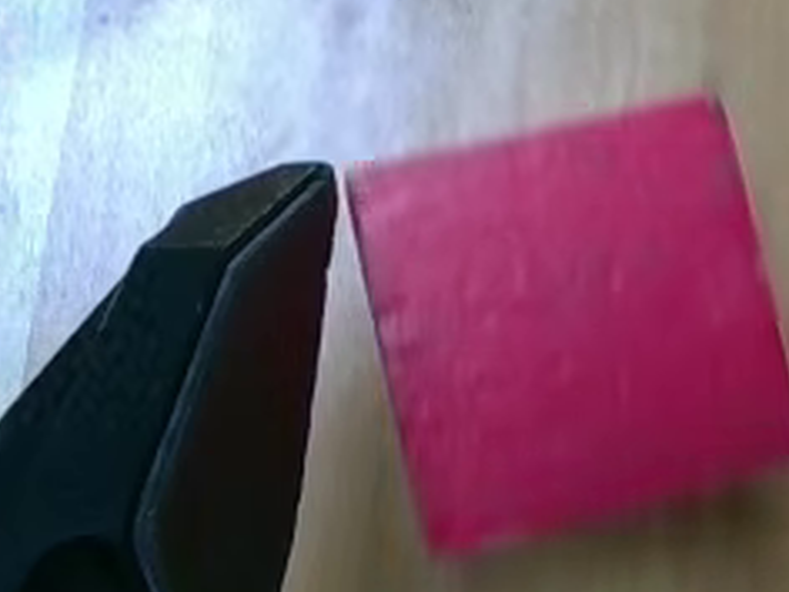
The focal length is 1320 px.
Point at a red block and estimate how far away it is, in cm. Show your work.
Pixel: (573, 322)
Edge pixels: (535, 131), (619, 523)
Size in the image = sqrt((619 - 535)^2 + (523 - 131)^2) = 401 px
Actual size: about 3.7 cm
Distance = focal length * actual size / size in the image = 1320 * 3.7 / 401 = 12.2 cm
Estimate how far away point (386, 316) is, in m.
0.12
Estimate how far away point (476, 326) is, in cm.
12.2
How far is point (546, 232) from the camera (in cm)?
12.4
